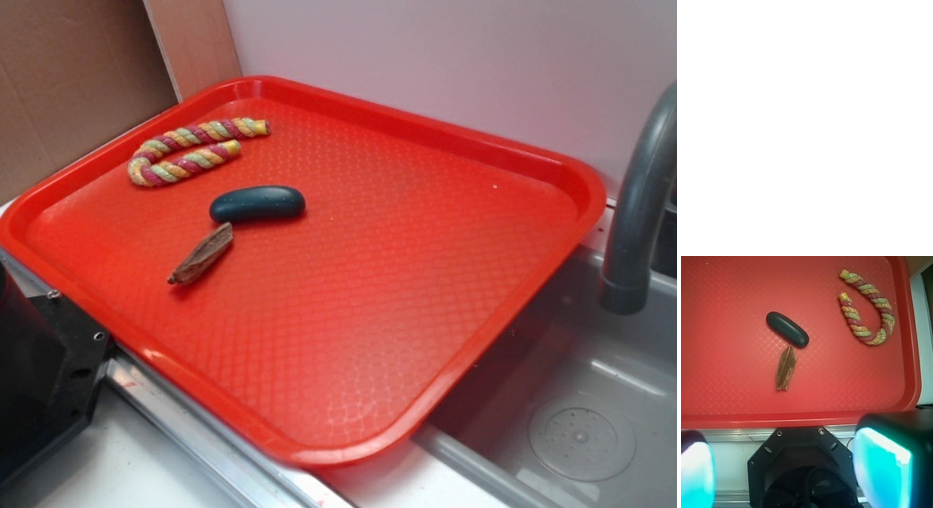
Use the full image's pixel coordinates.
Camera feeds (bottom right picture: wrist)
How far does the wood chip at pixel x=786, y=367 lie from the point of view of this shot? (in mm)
282 millimetres
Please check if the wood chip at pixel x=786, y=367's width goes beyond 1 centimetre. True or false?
true
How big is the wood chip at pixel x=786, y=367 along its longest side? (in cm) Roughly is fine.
7 centimetres
